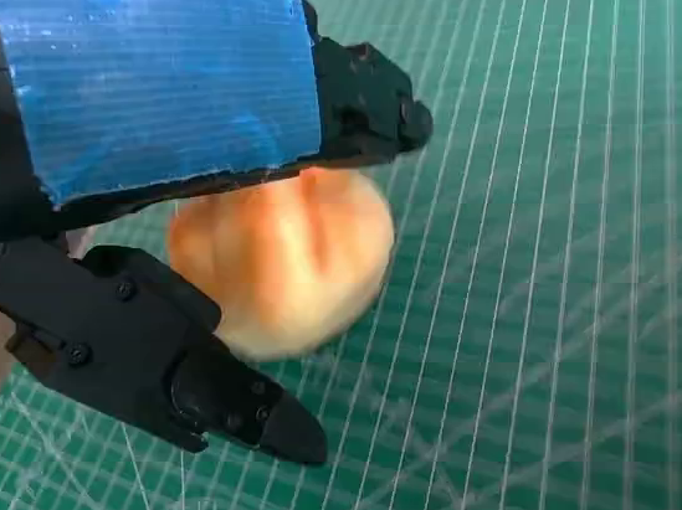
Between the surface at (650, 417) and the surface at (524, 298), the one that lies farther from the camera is the surface at (524, 298).
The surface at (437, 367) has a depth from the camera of 16 cm.
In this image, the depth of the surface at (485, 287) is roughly 16 cm.
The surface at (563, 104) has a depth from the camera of 19 cm.
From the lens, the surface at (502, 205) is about 18 cm away.
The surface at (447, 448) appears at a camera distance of 14 cm.
